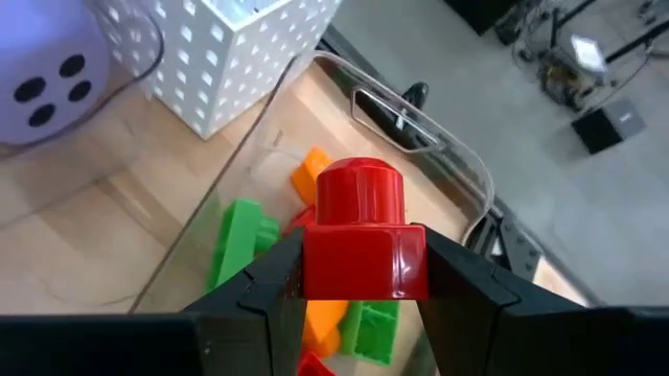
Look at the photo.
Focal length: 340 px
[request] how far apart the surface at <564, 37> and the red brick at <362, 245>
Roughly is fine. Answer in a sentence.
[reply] The direct distance between the surface at <564, 37> and the red brick at <362, 245> works out to 358 centimeters.
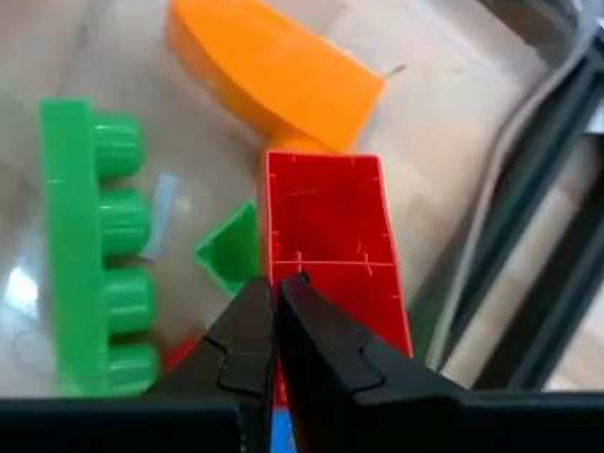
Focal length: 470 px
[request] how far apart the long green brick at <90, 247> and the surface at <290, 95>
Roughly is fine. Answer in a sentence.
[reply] The direct distance between the long green brick at <90, 247> and the surface at <290, 95> works out to 10 centimeters.
